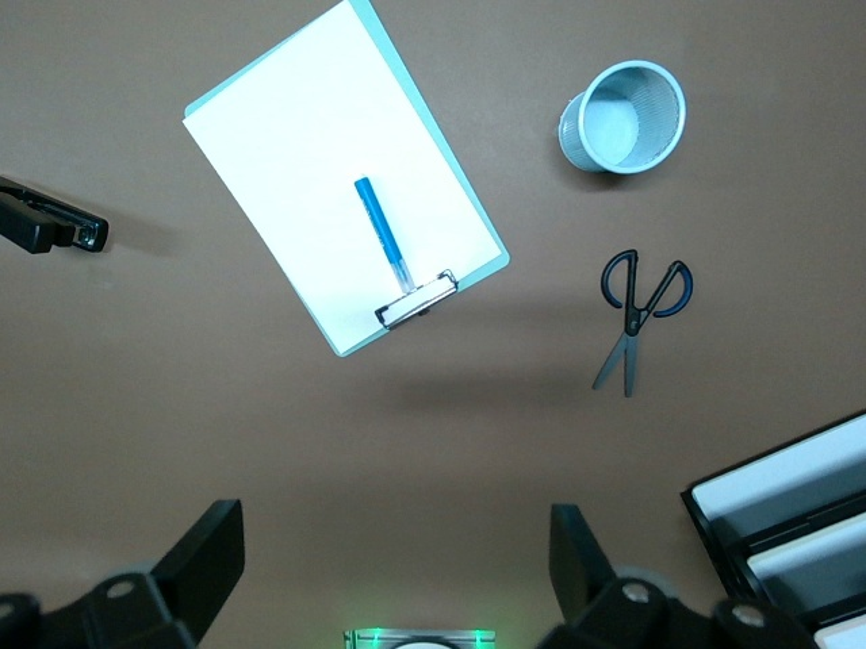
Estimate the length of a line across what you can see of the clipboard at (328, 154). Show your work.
Real span ≈ 31.1 cm
Opposite edges: (269, 50), (421, 314)
Span in the image = √((421 - 269)² + (314 - 50)²) = 305 px
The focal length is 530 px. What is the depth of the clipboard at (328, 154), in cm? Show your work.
Distance = focal length · real span / span in the image = 530 · 31.1 / 305 = 54.0 cm
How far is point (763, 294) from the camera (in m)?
0.563
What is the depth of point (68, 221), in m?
0.558
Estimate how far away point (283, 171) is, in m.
0.552
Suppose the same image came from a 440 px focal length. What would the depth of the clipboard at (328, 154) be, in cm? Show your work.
Distance = focal length · real span / span in the image = 440 · 31.1 / 305 = 44.9 cm
